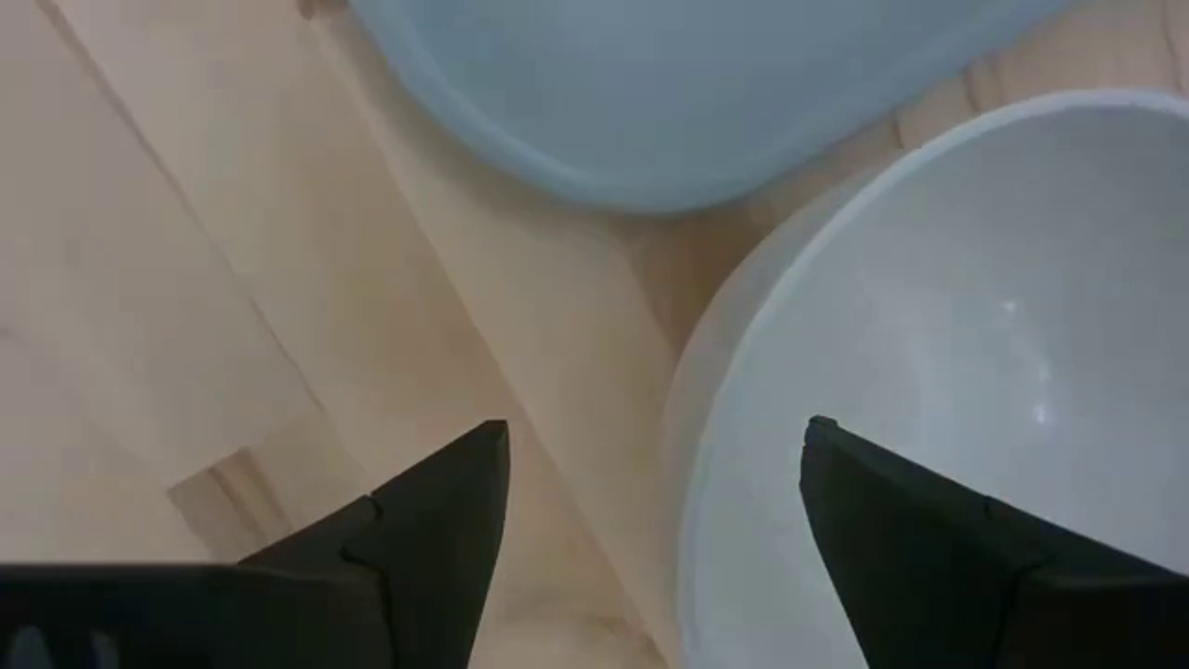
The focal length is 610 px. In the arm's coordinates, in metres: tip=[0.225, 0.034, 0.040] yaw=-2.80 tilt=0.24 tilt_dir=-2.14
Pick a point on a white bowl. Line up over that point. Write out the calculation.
White bowl: at (952, 313)
Spot straight below the gripper: (599, 365)
Gap right in the picture ≈ 0.096 m
Gap up in the picture ≈ 0.013 m
Picture right, in the arm's axes = (cos(yaw), sin(yaw)) = (cos(-2.80), sin(-2.80)) = (-0.942, -0.335)
Picture up, in the arm's axes = (-sin(yaw), cos(yaw)) = (0.335, -0.942)
Move = gap right · picture right + gap up · picture up = 0.096 · (-0.942, -0.335) + 0.013 · (0.335, -0.942) = (-0.086, -0.044) m
Goal = tip + move = (0.225, 0.034) + (-0.086, -0.044) = (0.139, -0.010) m
Distance to move = √((-0.086)² + (-0.044)²) = 0.097 m
Lined up before the move (within 0.02 m)? 0.097 ≥ 0.02, so no
